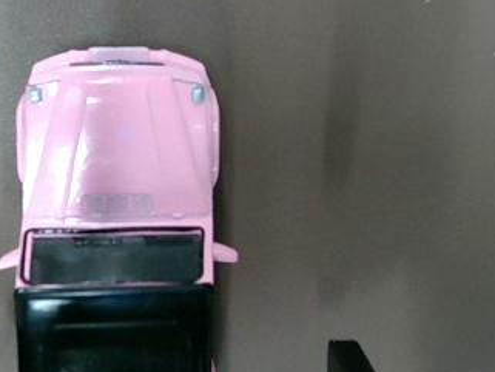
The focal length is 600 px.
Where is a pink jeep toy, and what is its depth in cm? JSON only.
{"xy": [114, 255], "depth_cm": 13.3}
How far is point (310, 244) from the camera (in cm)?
17.3
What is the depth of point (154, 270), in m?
0.13
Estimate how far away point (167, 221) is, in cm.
13.9
